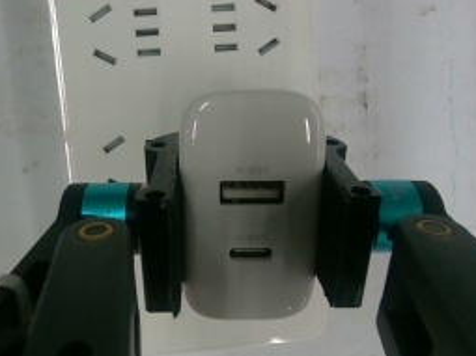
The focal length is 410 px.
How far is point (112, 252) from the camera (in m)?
0.066
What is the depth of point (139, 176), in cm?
13.6
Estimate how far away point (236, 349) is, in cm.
17.9
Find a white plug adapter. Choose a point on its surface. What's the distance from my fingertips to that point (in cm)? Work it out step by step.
Where the fingertips would meet: pixel (240, 213), depth: about 11.2 cm
White plug adapter: pixel (251, 138), depth: about 8.5 cm
Forward = object depth - fingertip depth = 8.5 - 11.2 = -2.7 cm
Right of the fingertips: about 0.0 cm
Down from the fingertips: about -1.7 cm
Distance = sqrt(forward^2 + right^2 + down^2) = sqrt((-2.7)^2 + 0.0^2 + (-1.7)^2) = 3.2 cm
